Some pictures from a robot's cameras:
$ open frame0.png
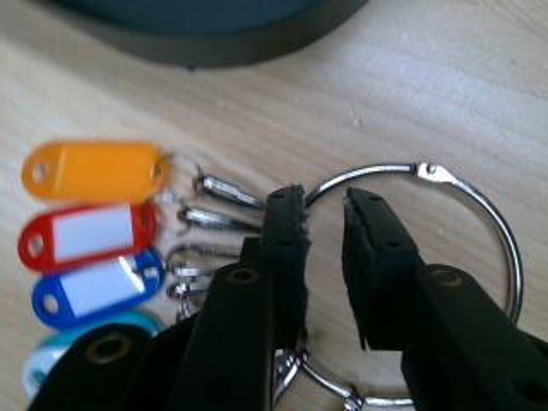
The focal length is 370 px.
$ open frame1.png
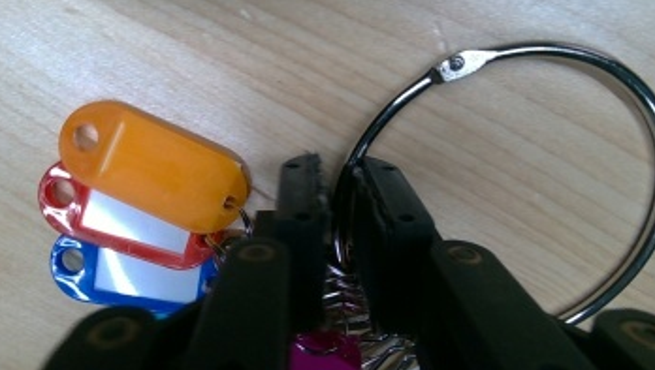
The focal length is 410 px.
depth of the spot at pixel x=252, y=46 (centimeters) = 9.5
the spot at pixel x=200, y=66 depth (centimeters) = 9.6
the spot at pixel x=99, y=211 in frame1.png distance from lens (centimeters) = 10.1
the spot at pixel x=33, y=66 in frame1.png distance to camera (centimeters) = 9.4
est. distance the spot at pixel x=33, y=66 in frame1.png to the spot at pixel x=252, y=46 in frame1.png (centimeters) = 5.4
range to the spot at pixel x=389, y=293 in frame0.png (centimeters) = 7.6
